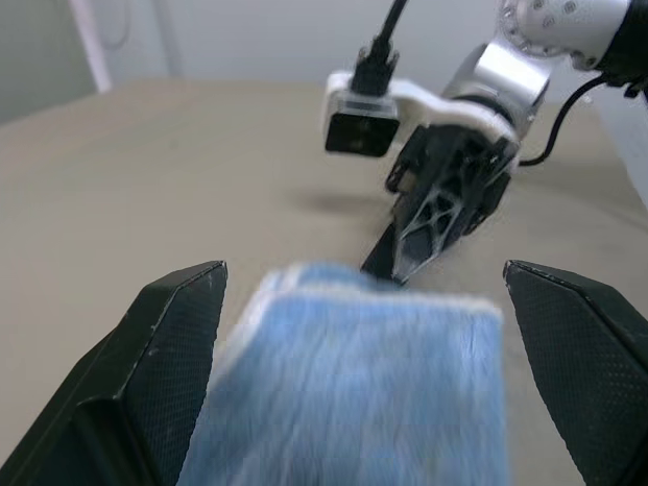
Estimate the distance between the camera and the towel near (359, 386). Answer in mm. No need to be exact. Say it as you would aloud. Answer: One hundred fifty-five millimetres
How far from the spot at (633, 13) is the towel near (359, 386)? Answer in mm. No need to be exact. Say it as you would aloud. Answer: Two hundred sixty-seven millimetres
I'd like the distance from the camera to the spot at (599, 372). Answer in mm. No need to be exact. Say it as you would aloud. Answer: Sixty-seven millimetres
